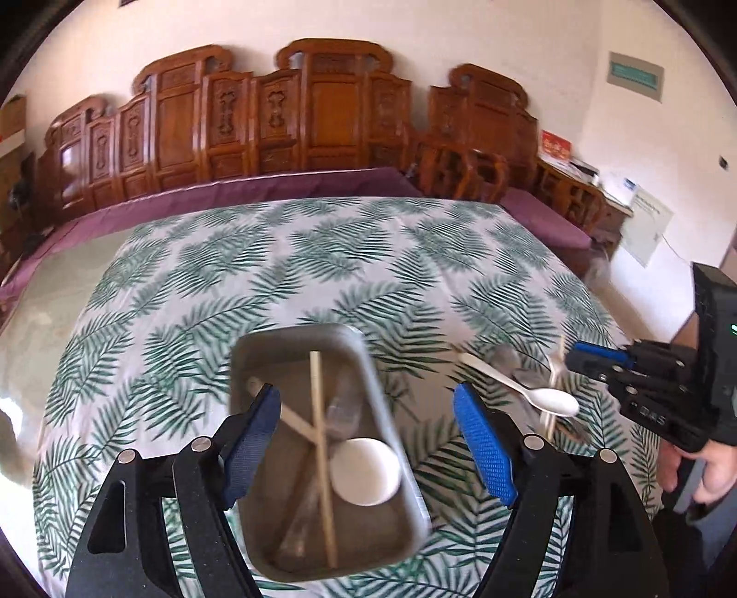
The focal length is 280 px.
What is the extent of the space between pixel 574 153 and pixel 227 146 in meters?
2.065

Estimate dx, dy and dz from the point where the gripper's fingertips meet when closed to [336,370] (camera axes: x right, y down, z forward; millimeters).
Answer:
(-32, 24, 156)

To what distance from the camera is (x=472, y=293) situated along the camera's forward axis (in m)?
0.408

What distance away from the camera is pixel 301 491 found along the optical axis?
0.647 ft

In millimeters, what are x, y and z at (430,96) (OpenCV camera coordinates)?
(296, -1023, 1027)

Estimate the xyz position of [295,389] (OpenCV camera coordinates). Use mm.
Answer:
(-72, 75, 265)

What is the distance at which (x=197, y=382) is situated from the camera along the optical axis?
255mm

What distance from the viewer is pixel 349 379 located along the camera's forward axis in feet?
0.918

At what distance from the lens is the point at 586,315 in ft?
1.333

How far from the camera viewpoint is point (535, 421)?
0.851ft

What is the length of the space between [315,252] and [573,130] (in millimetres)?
1989

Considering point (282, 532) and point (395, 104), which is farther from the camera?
point (395, 104)

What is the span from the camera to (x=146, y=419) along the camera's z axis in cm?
21.1

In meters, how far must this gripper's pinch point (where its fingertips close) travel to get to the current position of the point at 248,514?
0.144

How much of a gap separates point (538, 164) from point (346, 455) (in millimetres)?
1728

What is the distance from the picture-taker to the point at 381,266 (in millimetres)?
430

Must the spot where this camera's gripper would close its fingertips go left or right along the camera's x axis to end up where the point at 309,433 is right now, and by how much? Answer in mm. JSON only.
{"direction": "left", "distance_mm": 48}

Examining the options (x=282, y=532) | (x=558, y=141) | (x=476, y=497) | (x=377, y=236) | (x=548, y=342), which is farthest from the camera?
(x=558, y=141)

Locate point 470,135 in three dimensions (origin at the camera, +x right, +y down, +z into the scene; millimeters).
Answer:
(514, -896, 1152)

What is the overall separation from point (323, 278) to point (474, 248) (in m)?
0.300

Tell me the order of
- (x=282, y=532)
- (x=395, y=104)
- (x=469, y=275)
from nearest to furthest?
(x=282, y=532) → (x=469, y=275) → (x=395, y=104)

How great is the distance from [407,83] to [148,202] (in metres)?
1.238

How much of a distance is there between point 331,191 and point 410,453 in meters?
0.879

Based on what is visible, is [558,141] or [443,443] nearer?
[443,443]

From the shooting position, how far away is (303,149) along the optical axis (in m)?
1.045

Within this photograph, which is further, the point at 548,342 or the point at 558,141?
the point at 558,141

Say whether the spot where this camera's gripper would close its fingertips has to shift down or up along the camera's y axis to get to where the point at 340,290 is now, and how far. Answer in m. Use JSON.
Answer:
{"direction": "up", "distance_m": 0.066}
